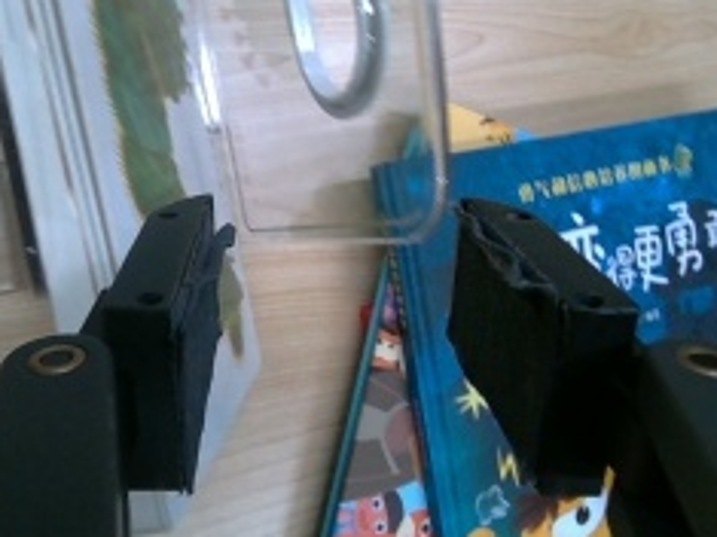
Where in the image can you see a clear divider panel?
(327, 59)

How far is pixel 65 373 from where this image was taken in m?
0.066

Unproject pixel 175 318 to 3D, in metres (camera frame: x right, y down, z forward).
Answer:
(-0.022, 0.006, 0.077)

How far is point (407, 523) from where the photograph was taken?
0.281m

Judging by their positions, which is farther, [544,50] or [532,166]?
[544,50]

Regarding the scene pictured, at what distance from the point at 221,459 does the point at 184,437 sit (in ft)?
0.637

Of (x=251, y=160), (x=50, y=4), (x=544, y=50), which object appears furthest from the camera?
(x=544, y=50)

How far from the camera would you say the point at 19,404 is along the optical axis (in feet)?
0.202

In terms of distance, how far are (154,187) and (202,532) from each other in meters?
0.163

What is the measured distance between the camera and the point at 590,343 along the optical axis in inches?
3.15

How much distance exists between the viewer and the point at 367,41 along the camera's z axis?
14.3 centimetres

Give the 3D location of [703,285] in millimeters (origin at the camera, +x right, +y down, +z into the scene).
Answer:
(166, 8, 347)

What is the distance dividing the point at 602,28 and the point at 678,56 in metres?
0.055

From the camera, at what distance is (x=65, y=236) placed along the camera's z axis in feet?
0.409

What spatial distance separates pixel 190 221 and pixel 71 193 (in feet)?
0.130

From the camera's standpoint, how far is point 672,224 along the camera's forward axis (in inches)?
13.24

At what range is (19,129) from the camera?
11.8 cm
